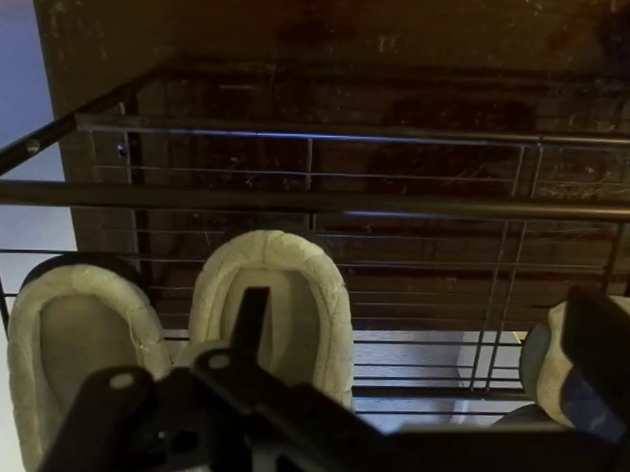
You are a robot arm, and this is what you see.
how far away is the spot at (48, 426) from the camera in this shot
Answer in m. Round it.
0.32 metres
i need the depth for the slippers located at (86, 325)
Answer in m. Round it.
0.31 metres
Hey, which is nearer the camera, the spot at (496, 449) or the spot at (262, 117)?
the spot at (496, 449)
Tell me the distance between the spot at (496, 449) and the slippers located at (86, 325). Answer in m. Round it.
0.27 metres
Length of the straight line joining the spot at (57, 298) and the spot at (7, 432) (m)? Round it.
0.85 metres
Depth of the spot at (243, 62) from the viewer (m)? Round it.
0.58 metres
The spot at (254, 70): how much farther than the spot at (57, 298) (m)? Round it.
0.28 metres
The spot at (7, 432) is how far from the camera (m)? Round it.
0.97 metres
